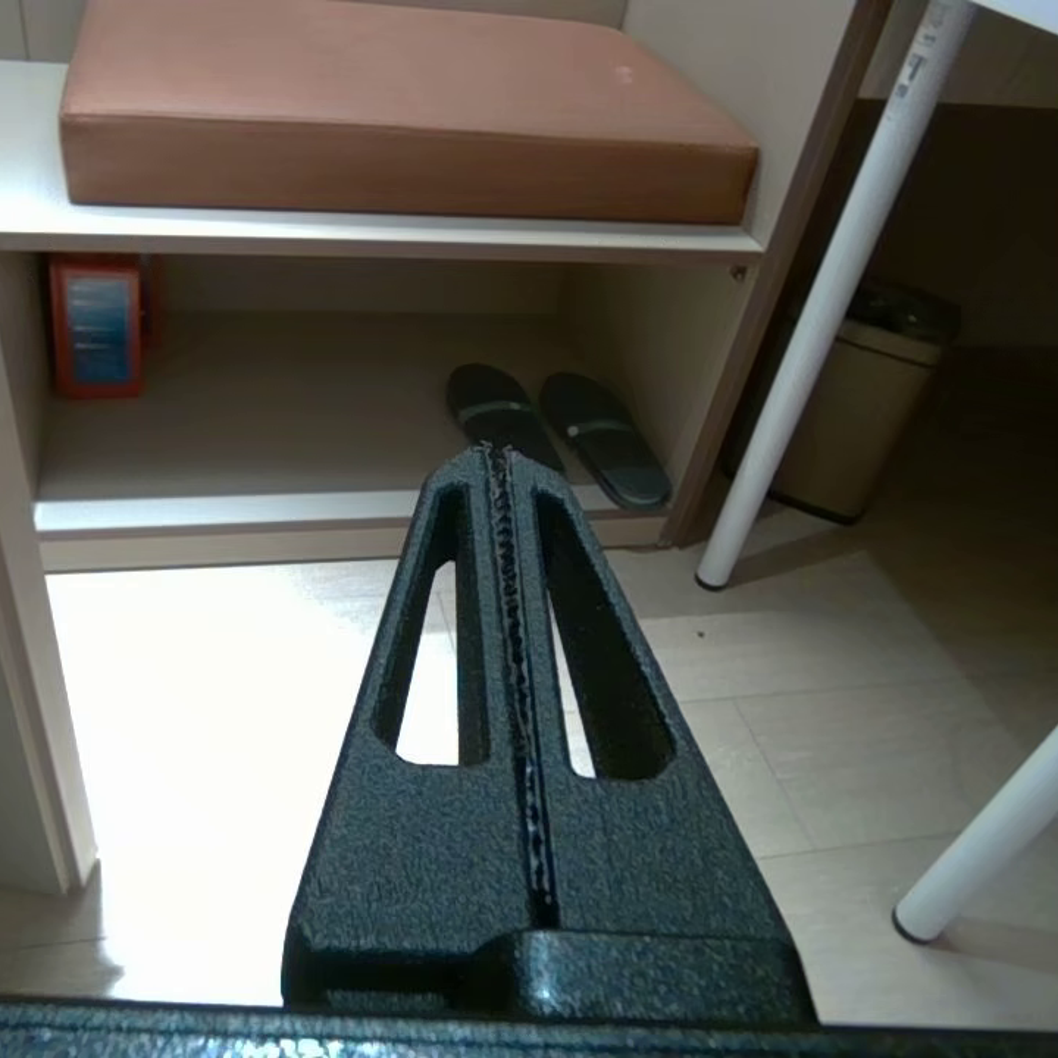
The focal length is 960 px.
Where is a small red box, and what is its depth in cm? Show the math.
Location: (99, 321)
Edges: (51, 328), (144, 324)
Apparent size = sqrt((144 - 51)**2 + (328 - 324)**2) = 93 px
Physical size ~ 11.3 cm
Depth = focal length * physical size / apparent size = 960 * 11.3 / 93 = 116.6 cm
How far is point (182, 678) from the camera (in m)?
1.012
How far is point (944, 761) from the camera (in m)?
1.032
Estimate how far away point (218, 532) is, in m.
1.133
